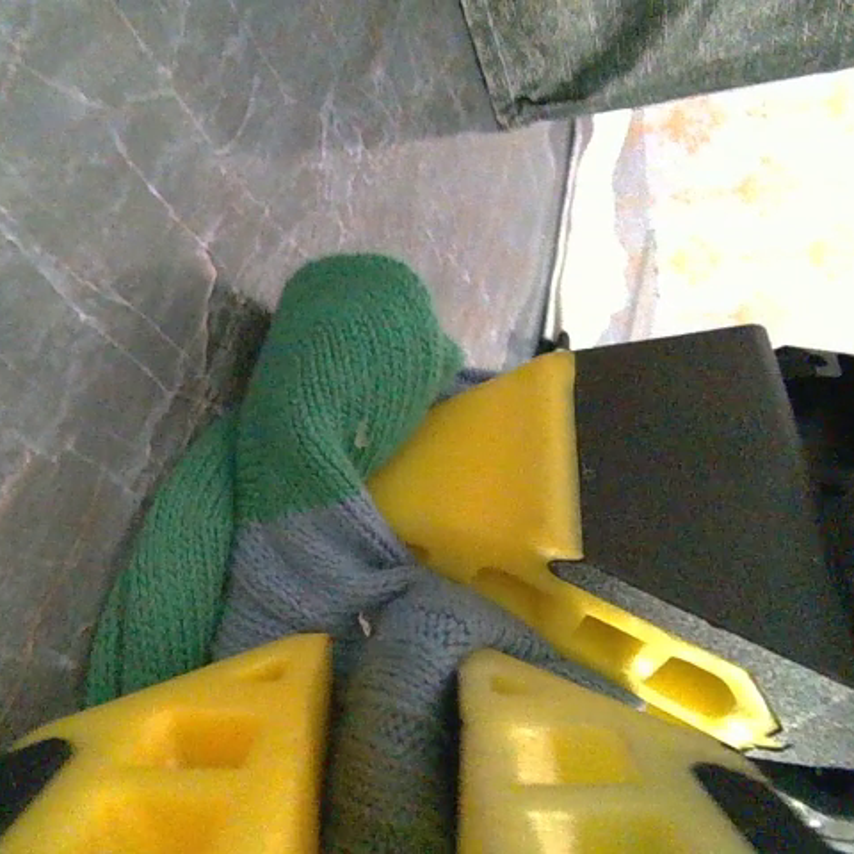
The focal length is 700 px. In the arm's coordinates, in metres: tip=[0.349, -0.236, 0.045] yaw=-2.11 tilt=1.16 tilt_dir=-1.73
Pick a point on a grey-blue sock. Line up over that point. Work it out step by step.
Grey-blue sock: at (330, 534)
Spot straight below the gripper: (192, 646)
Gap right in the picture ≈ -0.001 m
Gap up in the picture ≈ 0.021 m
Picture right, in the arm's axes = (cos(yaw), sin(yaw)) = (cos(-2.11), sin(-2.11)) = (-0.513, -0.858)
Picture up, in the arm's axes = (-sin(yaw), cos(yaw)) = (0.858, -0.513)
Move = gap right × picture right + gap up × picture up = -0.001 × (-0.513, -0.858) + 0.021 × (0.858, -0.513) = (0.019, -0.010) m
Goal = tip + move = (0.349, -0.236) + (0.019, -0.010) = (0.368, -0.246) m
Distance to move = √(0.019² + (-0.010)²) = 0.021 m
Lined up to begin with (within 0.02 m)? 0.021 ≥ 0.02, so no
